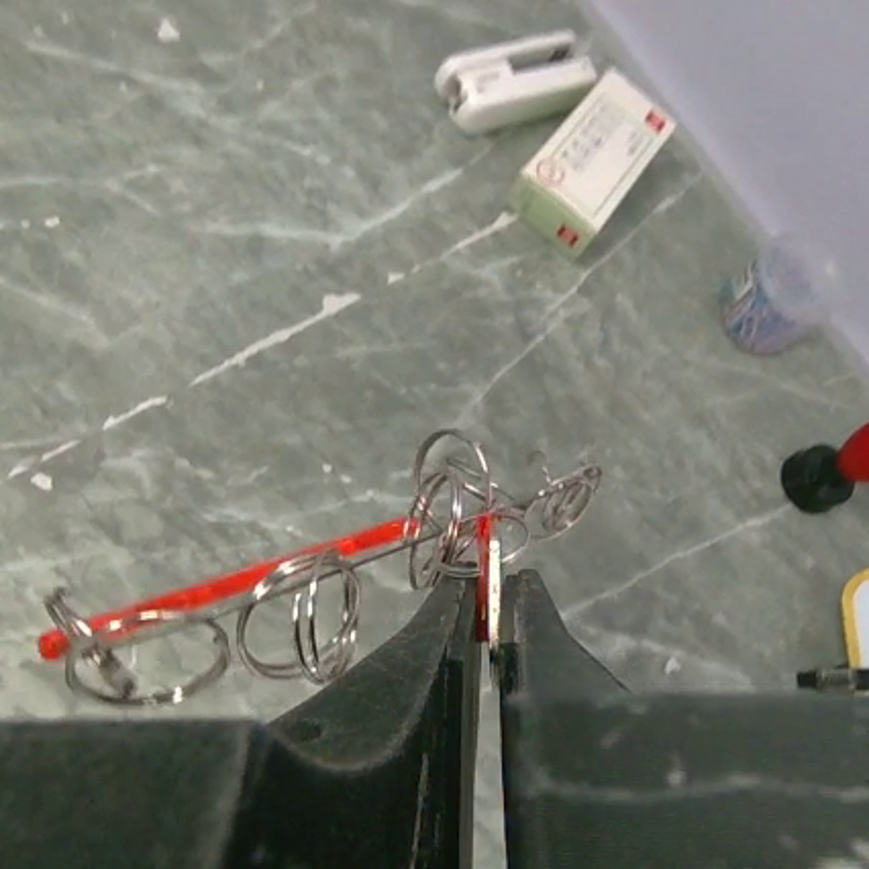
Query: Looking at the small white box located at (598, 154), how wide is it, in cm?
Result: 5.5 centimeters
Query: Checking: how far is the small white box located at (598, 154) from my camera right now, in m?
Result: 0.473 meters
